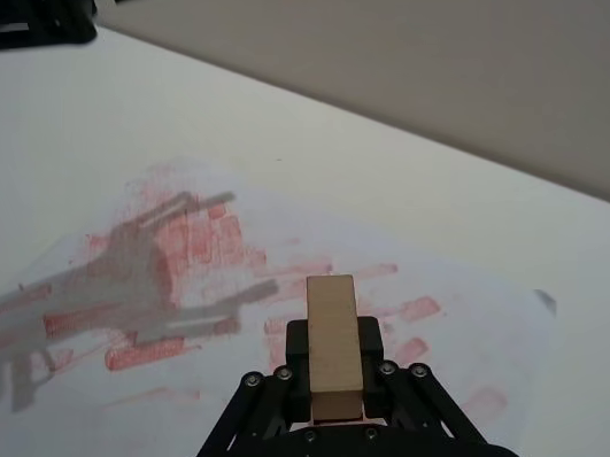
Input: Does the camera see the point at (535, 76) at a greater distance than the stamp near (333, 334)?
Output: Yes.
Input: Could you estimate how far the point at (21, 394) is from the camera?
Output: Approx. 0.233 m.
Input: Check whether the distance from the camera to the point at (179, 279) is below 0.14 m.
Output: No.
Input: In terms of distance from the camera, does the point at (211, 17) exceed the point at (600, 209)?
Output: Yes.
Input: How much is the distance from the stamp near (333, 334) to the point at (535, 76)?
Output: Approx. 0.225 m.
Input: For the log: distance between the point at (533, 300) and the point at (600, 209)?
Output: Approx. 0.093 m.
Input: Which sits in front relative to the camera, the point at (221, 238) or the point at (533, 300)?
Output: The point at (533, 300).
